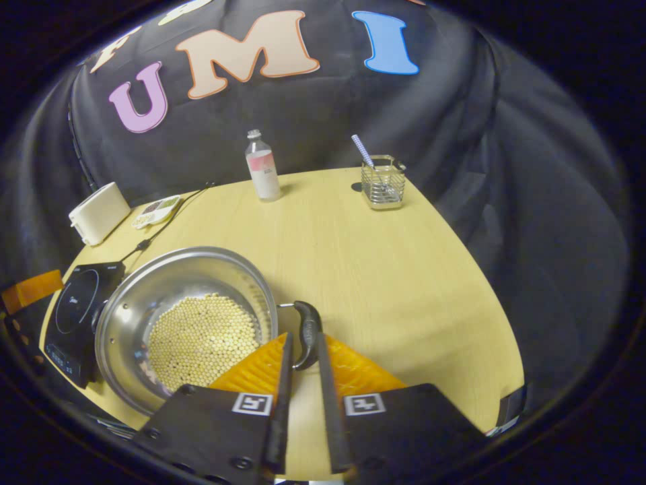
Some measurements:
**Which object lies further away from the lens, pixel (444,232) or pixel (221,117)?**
pixel (221,117)

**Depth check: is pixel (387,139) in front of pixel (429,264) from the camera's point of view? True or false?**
false

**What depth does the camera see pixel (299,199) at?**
51.2 centimeters

